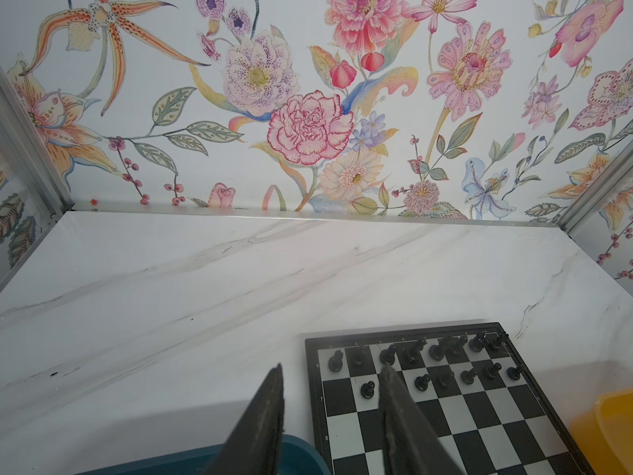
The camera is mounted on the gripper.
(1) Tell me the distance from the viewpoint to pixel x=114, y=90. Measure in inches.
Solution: The camera is 16.5in from pixel x=114, y=90.
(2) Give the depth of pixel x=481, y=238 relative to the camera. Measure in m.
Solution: Roughly 0.598m from the viewpoint.
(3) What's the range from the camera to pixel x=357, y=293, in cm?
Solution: I'd estimate 44.9cm.
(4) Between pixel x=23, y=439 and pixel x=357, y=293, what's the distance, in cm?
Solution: My estimate is 40.1cm.
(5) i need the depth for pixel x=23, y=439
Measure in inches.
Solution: Estimated at 11.0in.
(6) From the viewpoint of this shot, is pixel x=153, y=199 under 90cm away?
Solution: yes
